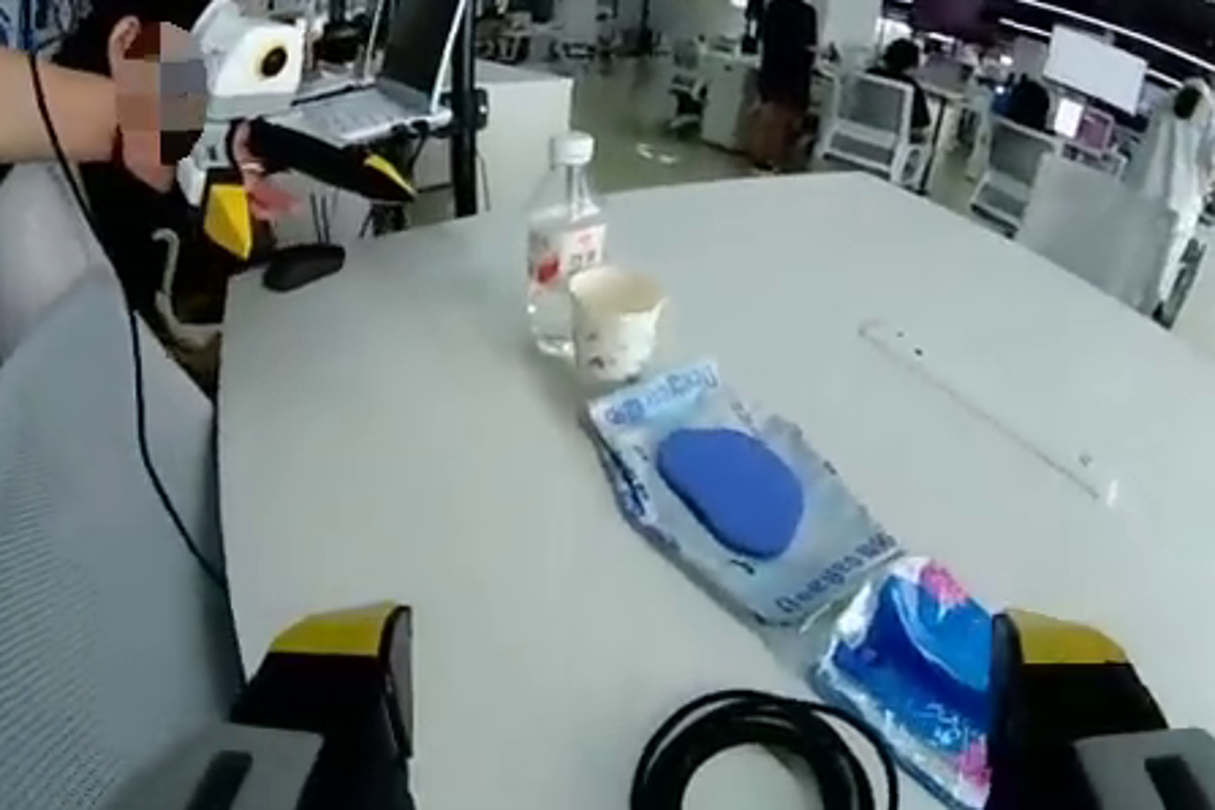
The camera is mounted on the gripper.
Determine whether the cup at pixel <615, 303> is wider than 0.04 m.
yes
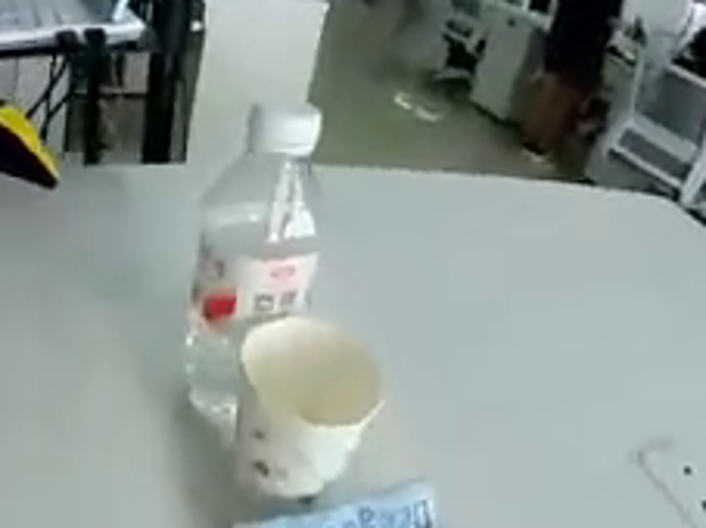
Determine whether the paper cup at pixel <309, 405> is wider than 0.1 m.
no
